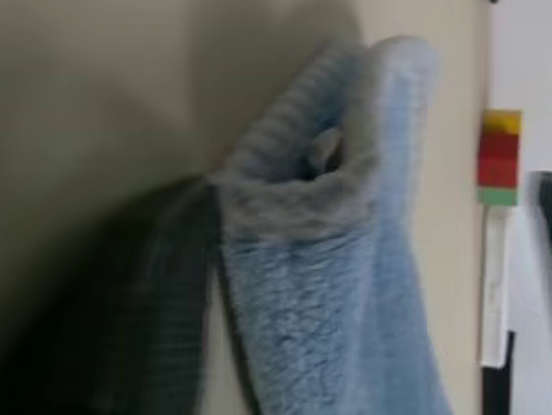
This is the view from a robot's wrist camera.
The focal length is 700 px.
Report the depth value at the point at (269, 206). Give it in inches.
~3.8 inches
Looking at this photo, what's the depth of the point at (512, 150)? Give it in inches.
~25.9 inches
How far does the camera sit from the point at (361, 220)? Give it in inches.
~3.7 inches
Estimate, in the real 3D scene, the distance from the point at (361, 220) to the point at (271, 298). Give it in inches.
~0.7 inches
